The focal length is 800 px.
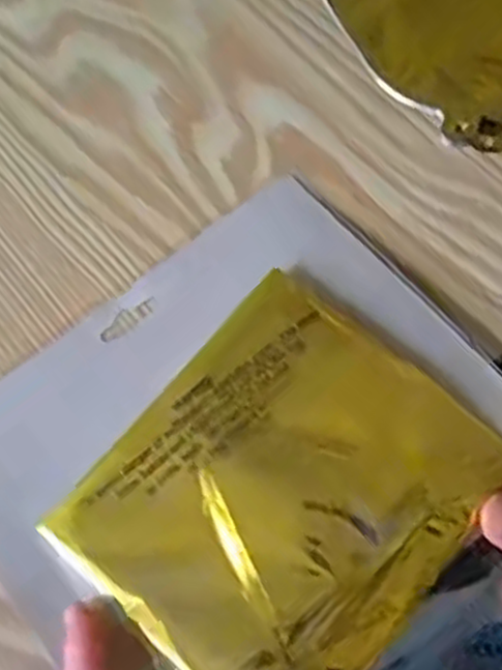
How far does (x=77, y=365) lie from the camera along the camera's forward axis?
0.328 meters

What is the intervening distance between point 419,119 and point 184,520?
211mm

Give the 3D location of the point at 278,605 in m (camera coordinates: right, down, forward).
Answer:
(0.009, 0.092, 0.279)

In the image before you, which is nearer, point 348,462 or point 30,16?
point 348,462

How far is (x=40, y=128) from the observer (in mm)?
370

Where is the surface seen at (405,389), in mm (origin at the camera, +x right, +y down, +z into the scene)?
(59, 21, 310)

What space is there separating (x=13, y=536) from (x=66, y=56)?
22.8cm

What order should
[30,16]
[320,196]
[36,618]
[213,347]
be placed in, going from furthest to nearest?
[30,16]
[320,196]
[213,347]
[36,618]

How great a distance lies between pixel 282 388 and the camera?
1.021ft

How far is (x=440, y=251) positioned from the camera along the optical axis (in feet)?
1.139

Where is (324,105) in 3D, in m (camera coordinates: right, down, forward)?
(0.035, -0.109, 0.378)

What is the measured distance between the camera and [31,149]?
367mm

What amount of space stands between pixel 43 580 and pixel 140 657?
4.7 centimetres

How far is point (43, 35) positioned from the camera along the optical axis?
1.279 ft

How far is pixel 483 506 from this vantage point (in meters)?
0.295

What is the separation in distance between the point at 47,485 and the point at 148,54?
21.1 centimetres

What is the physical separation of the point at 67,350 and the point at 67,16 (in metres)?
0.178

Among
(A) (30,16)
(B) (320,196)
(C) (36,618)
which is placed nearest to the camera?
(C) (36,618)

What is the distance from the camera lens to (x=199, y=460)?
30.0cm

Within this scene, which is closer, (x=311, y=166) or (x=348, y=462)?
(x=348, y=462)

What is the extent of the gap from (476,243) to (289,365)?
103 millimetres

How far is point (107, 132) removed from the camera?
0.369 meters
